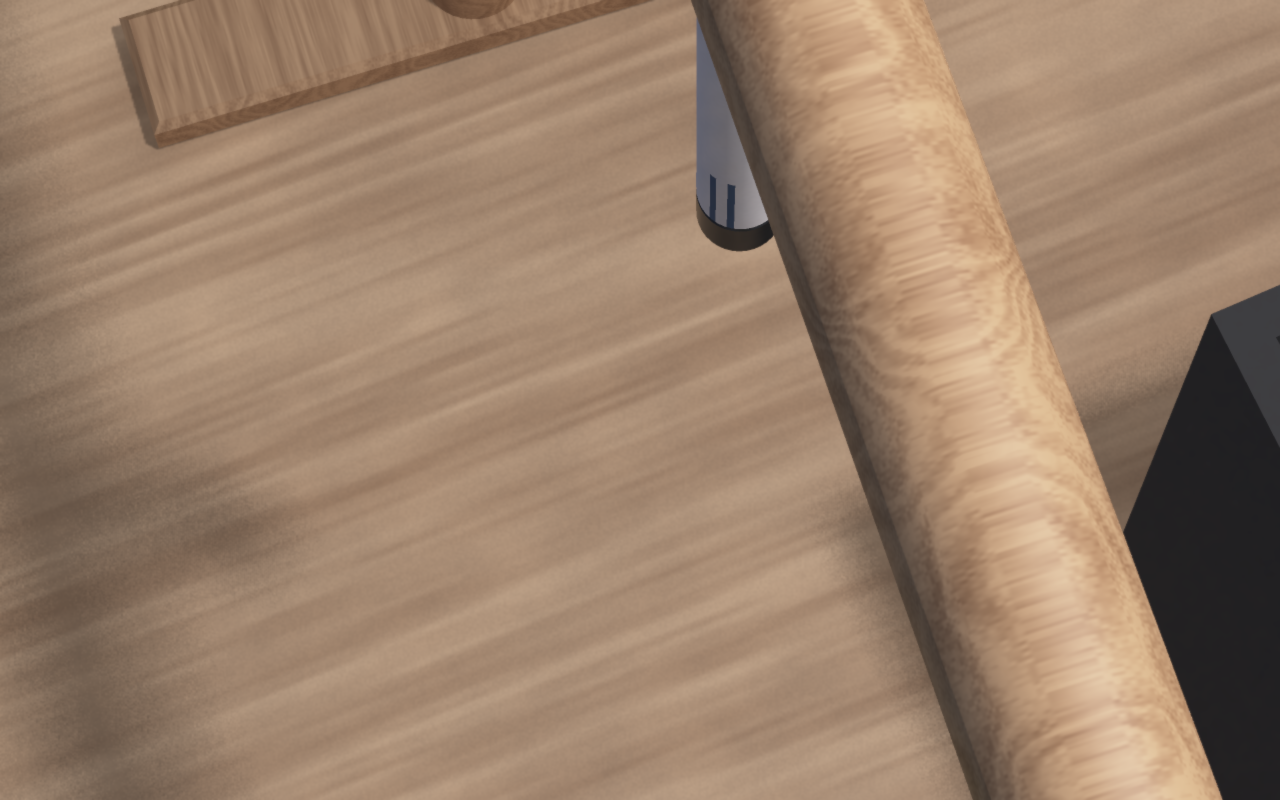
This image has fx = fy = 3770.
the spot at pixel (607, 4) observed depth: 861 millimetres
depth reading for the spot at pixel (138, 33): 855 millimetres
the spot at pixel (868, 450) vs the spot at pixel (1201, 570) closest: The spot at pixel (868, 450)
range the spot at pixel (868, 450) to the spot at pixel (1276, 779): 340 millimetres
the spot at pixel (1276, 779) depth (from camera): 699 millimetres
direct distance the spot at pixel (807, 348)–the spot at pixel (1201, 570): 172 millimetres
